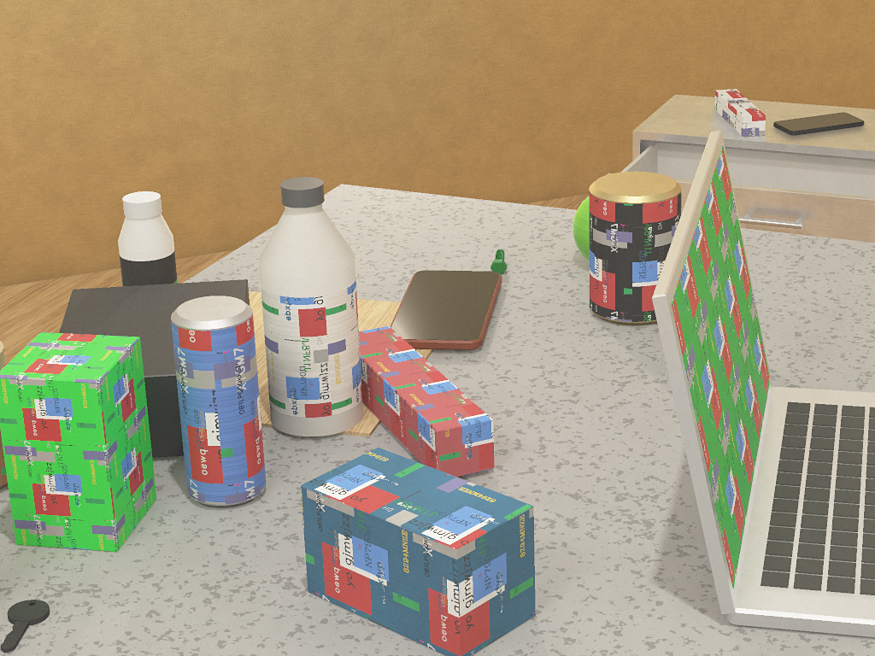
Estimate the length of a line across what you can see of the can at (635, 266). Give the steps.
Actual size ≈ 12.5 cm
Endpoints: (635, 172), (635, 325)
Apparent size = 325 - 172 = 153 px
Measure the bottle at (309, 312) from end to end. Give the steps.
Actual size ≈ 18.5 cm
Endpoints: (301, 177), (318, 436)
Apparent size = √((318 - 301)² + (436 - 177)²) = 260 px
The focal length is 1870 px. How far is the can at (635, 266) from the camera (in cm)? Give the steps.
Distance from the camera = focal length × actual size / apparent size = 1870 × 12.5 / 153 = 152.8 cm
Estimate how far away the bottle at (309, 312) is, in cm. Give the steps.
Distance from the camera = focal length × actual size / apparent size = 1870 × 18.5 / 260 = 133.1 cm
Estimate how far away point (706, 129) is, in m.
3.339
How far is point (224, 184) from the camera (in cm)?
445.5
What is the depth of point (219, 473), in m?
1.225
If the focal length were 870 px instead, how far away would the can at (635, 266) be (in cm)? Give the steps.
Distance from the camera = focal length × actual size / apparent size = 870 × 12.5 / 153 = 71.1 cm
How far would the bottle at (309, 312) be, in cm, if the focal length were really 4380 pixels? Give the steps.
Distance from the camera = focal length × actual size / apparent size = 4380 × 18.5 / 260 = 311.7 cm
